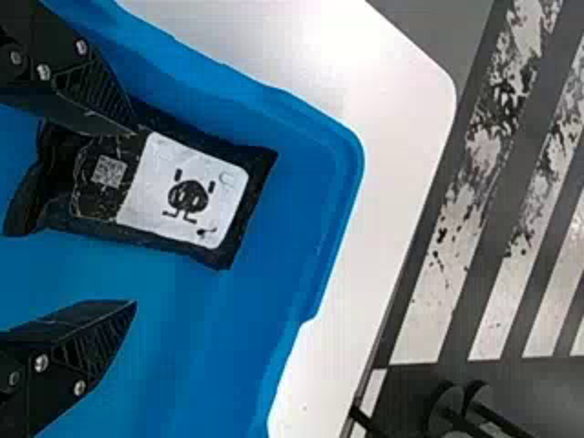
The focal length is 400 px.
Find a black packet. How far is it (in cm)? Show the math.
Location: (157, 188)
Edges: (36, 164), (257, 198)
Size in the image = sqrt((257 - 36)**2 + (198 - 164)**2) = 224 px
Real size ~ 13.0 cm
Distance = focal length * real size / size in the image = 400 * 13.0 / 224 = 23.2 cm
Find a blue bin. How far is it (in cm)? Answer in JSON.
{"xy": [190, 384], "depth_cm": 28.6}
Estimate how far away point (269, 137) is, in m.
0.251
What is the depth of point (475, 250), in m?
1.983
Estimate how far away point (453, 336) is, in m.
2.073
